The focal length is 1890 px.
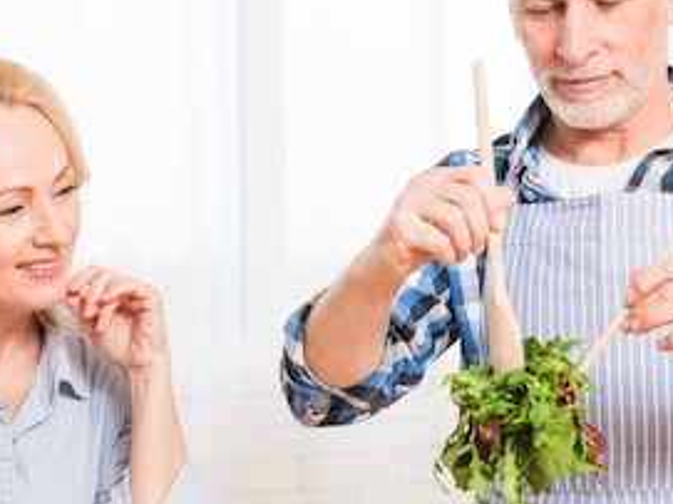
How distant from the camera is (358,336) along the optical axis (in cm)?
265

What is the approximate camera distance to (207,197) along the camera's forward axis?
4482 millimetres

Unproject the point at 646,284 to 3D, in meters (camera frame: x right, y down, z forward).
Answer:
(0.37, 0.04, 2.25)

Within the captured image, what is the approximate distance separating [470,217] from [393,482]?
8.20 feet

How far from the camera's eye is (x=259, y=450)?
4533 millimetres

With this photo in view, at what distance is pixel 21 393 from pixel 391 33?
210 centimetres

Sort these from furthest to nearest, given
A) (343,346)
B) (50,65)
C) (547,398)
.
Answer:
(50,65)
(343,346)
(547,398)

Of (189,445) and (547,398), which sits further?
(189,445)

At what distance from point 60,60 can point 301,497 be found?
1.19 meters

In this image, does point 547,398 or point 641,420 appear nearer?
point 547,398

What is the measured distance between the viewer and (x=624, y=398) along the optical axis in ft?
9.03

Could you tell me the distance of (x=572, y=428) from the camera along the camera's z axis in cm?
213

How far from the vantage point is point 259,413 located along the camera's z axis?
453cm

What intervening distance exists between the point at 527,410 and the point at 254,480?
8.12 feet

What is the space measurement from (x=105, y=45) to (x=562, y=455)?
251 centimetres

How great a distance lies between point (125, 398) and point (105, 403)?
1.3 inches

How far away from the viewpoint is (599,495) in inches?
107

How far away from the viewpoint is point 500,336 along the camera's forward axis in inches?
87.1

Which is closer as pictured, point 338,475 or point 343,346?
point 343,346

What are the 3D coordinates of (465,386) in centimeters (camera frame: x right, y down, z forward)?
(15, 15, 215)

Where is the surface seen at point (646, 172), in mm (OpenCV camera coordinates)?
(467, -120, 2838)

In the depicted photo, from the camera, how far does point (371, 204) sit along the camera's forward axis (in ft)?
15.4

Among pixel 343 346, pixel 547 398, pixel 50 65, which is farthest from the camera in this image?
pixel 50 65
